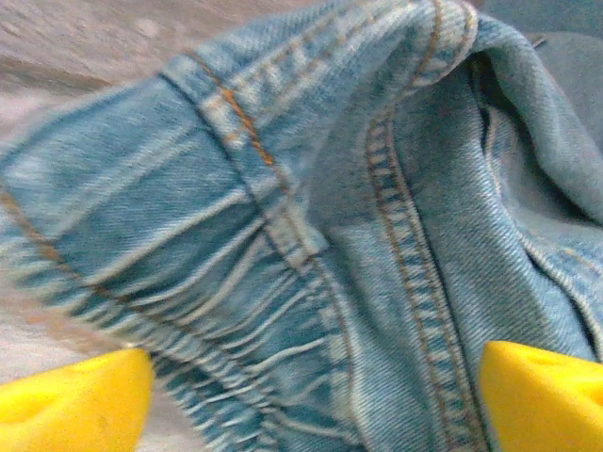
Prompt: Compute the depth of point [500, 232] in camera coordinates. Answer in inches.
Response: Around 3.9 in.

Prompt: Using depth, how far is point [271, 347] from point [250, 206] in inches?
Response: Around 2.4 in.

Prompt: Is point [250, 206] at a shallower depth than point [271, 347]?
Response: Yep

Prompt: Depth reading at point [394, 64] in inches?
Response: 3.5 in.

